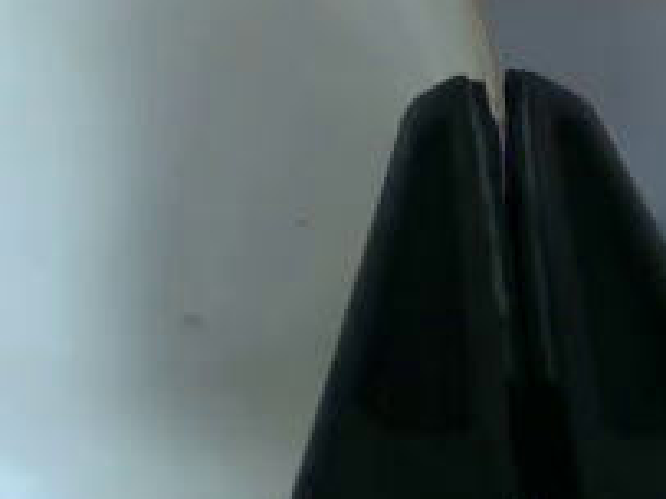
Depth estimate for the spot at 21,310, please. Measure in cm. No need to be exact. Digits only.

18

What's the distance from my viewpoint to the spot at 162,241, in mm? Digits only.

174

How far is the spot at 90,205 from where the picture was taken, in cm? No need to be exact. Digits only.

18

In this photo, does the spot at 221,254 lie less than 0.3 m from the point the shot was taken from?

Yes.

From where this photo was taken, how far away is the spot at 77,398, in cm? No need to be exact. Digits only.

18

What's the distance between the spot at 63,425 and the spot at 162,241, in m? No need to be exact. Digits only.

0.03

